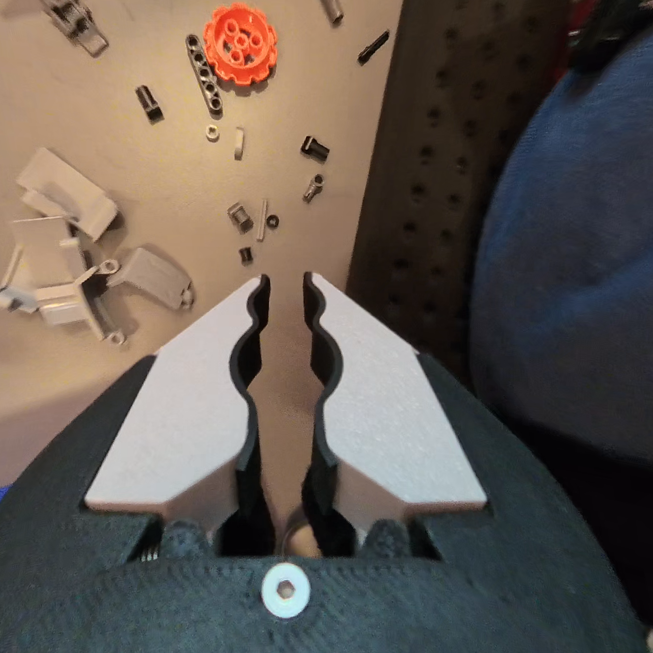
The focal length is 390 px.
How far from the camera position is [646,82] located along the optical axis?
0.441 ft

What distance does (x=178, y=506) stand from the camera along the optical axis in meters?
0.061

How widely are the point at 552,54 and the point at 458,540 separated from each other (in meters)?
0.284

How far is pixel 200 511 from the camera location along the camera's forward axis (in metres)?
0.065

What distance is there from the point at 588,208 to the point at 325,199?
0.442 ft

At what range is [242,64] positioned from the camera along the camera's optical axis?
0.679ft

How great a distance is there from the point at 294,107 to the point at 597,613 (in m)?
0.244

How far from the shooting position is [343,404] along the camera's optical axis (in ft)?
0.269

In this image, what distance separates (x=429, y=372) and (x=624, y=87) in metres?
0.128

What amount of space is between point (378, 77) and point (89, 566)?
267 mm

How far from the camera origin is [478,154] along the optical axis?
0.237 m

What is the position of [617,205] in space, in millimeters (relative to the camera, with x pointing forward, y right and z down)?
(140, 95, -40)

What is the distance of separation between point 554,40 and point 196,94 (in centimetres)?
20.9

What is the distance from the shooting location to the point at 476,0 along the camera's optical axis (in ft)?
0.737

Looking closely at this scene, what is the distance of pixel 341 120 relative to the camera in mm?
234

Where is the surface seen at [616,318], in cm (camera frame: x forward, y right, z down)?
(14.1, 9.5, -0.3)

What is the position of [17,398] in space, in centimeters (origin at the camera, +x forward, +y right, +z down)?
(20.7, -17.9, 4.2)

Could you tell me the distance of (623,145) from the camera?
0.456ft
